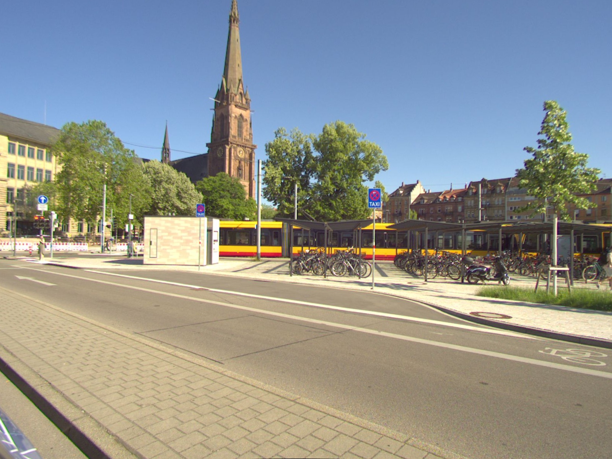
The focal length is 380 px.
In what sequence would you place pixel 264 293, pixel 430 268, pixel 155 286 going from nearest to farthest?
pixel 264 293 < pixel 155 286 < pixel 430 268

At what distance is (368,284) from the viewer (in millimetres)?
14469

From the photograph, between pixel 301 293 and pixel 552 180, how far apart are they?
26.4 ft

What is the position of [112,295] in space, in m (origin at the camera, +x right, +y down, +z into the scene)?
(-5.29, 1.74, 10.36)

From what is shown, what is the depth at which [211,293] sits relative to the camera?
37.2 ft

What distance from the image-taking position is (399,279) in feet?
55.3

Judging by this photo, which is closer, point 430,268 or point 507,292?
point 507,292

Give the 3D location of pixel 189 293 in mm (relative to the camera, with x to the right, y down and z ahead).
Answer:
(-3444, 1848, 11276)

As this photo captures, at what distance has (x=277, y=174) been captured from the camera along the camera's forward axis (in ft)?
199

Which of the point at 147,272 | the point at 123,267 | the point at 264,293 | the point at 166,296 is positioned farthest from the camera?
the point at 123,267

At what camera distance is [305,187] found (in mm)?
64530

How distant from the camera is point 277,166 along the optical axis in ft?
221

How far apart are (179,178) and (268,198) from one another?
24.1 meters

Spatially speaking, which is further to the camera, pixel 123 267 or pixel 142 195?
pixel 142 195

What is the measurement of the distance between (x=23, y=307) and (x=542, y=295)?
42.4 ft

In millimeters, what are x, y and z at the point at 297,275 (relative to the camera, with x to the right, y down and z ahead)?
(-405, 2014, 17205)

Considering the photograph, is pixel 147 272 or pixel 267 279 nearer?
pixel 267 279

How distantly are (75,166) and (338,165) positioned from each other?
136 feet

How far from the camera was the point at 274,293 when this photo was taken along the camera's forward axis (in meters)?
11.4

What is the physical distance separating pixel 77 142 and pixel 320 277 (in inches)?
2350

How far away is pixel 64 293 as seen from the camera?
10455 millimetres

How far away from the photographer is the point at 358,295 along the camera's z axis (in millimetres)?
11165

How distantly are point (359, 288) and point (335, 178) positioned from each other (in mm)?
47044
